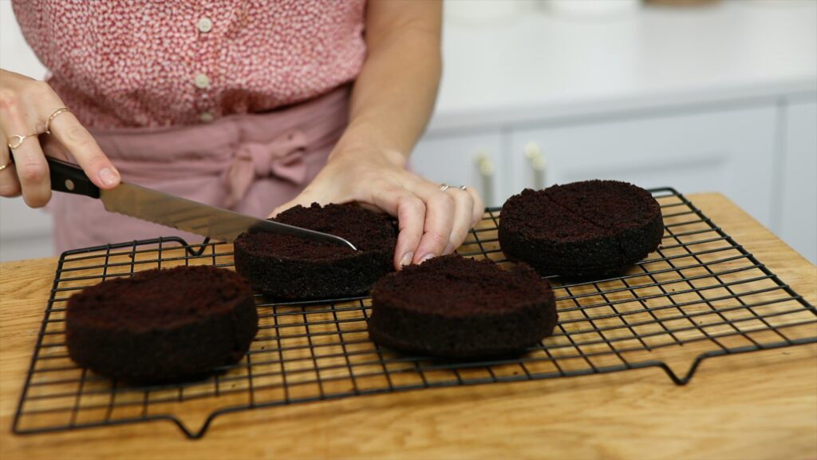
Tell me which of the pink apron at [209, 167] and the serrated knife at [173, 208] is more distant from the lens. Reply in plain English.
The farther one is the pink apron.
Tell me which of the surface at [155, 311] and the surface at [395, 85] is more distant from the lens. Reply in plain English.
The farther one is the surface at [395, 85].
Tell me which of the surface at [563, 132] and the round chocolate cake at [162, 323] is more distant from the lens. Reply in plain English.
The farther one is the surface at [563, 132].
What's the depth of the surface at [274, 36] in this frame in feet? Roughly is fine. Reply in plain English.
The camera is 5 ft from the surface at [274, 36].
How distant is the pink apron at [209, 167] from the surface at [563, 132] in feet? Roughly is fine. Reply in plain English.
They're about 2 ft apart.
